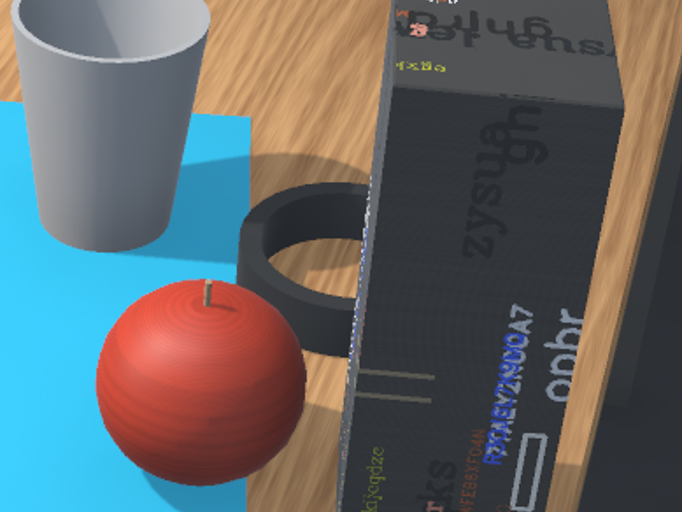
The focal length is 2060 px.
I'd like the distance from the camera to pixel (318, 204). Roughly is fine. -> 891 mm
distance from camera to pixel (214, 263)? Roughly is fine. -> 880 mm
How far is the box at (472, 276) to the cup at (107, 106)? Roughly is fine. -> 229 mm
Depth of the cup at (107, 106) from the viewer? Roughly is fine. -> 827 mm
